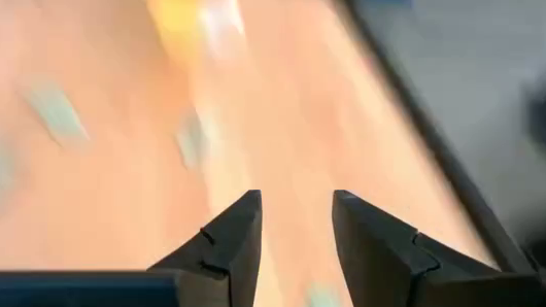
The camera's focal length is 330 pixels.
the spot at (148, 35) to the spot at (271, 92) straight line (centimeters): 18
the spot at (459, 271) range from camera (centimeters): 6
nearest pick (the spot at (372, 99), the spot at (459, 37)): spot at (372, 99)
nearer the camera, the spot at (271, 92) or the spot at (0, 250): spot at (0, 250)
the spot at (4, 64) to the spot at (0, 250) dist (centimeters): 21
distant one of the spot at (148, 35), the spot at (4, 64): spot at (148, 35)
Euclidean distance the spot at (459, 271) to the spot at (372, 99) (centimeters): 44
